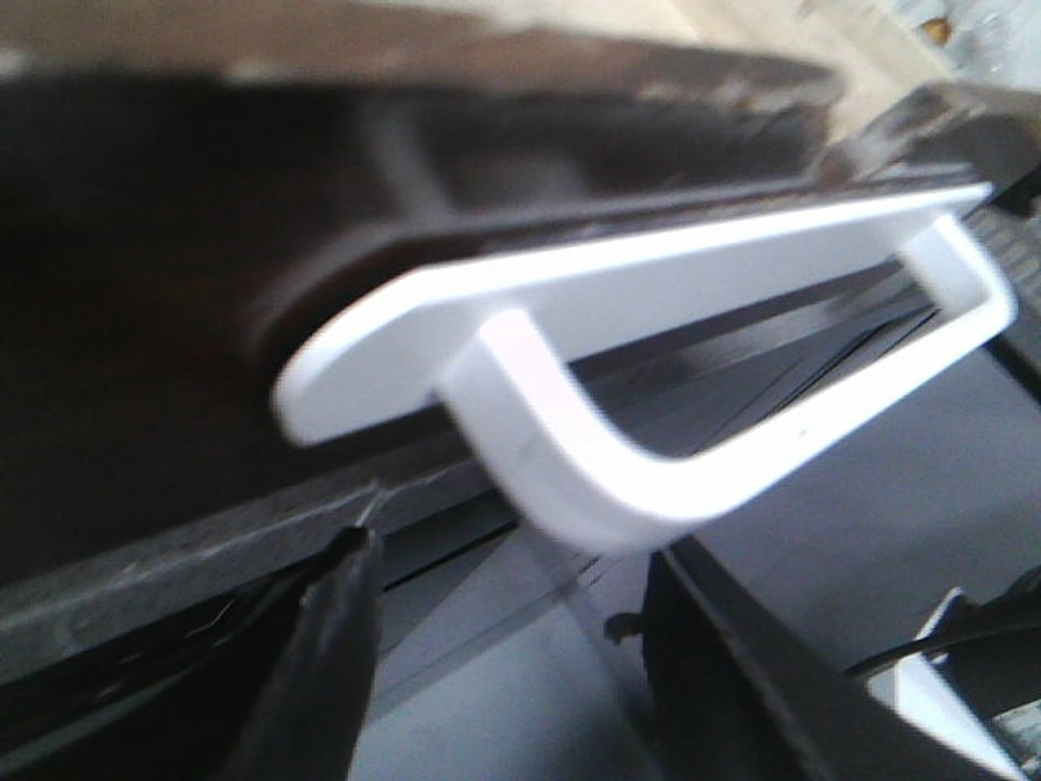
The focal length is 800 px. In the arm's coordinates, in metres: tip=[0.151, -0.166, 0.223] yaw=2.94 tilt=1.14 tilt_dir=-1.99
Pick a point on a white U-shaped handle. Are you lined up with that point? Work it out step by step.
White U-shaped handle: at (651, 490)
Spot straight below the gripper: (518, 586)
Error right in the picture ≈ -0.002 m
Error up in the picture ≈ -0.005 m (as if seen from straight overhead; perspective puts the point's pixel above the landing spot)
Picture right, in the arm's axes = (cos(yaw), sin(yaw)) = (cos(2.94), sin(2.94)) = (-0.980, 0.200)
Picture up, in the arm's axes = (-sin(yaw), cos(yaw)) = (-0.200, -0.980)
Move = error right · picture right + error up · picture up = -0.002 · (-0.980, 0.200) + (-0.005) · (-0.200, -0.980) = (0.003, 0.004) m
Target = tip + move = (0.151, -0.166) + (0.003, 0.004) = (0.154, -0.162) m
Length of the move = √(0.003² + 0.004²) = 0.005 m
Lined up (within 0.02 m)? 0.005 < 0.02, so yes
